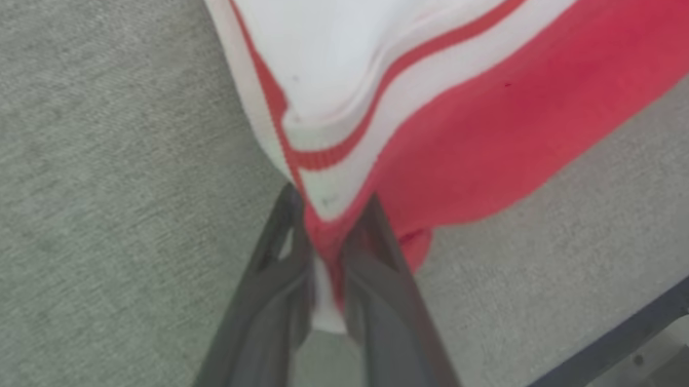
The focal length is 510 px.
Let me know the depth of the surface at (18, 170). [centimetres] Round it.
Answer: 13 cm
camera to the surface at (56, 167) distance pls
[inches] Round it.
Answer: 5 in
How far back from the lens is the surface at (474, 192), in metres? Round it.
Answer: 0.14 m
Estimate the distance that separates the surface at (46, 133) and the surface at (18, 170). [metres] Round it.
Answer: 0.01 m
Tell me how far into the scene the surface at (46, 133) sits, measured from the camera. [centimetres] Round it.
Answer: 13 cm
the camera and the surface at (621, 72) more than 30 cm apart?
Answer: No
